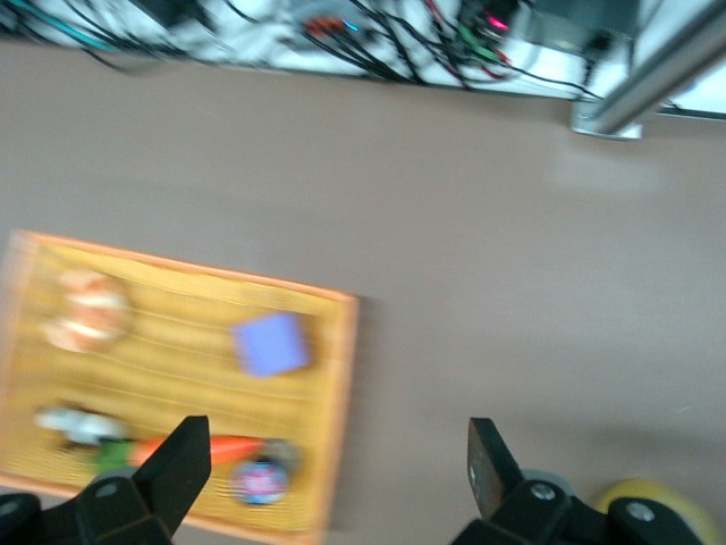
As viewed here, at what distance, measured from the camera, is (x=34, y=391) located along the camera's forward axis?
21.05 inches

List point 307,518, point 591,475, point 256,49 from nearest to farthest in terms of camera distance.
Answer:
point 307,518, point 591,475, point 256,49

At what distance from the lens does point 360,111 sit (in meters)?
0.57

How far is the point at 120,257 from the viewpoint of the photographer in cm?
50.9

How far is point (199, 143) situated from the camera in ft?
1.89

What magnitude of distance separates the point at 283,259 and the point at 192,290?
11.7 centimetres

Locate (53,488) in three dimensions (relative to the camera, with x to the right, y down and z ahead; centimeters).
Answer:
(-35.1, 23.7, 49.0)

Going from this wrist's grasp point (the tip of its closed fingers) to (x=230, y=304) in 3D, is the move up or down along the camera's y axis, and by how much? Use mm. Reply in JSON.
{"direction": "up", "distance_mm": 28}

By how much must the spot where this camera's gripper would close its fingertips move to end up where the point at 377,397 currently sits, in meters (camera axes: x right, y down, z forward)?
(0.023, 0.088, 0.383)

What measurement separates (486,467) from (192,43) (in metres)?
0.65

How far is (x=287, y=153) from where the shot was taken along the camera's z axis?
1.880 feet

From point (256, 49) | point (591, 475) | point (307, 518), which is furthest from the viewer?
point (256, 49)

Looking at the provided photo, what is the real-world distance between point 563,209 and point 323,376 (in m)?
0.37

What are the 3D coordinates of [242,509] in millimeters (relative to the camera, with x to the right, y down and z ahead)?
(-142, 263, 496)

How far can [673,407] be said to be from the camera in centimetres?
54.0

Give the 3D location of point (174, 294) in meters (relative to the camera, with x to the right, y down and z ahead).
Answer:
(-0.246, 0.022, 0.559)

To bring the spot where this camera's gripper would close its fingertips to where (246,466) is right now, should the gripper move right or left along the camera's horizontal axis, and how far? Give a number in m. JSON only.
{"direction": "left", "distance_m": 0.117}

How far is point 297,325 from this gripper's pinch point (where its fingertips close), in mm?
369

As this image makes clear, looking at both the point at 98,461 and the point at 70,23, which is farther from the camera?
the point at 70,23

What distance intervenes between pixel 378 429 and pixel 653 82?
469mm

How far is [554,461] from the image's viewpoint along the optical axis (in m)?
0.54

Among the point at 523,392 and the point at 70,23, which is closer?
the point at 523,392

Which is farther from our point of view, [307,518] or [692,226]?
[692,226]

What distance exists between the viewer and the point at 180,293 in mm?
558

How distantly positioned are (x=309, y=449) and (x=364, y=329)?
15.7cm

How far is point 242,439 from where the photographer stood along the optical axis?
1.730ft

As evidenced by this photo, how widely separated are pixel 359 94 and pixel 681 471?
0.62 metres
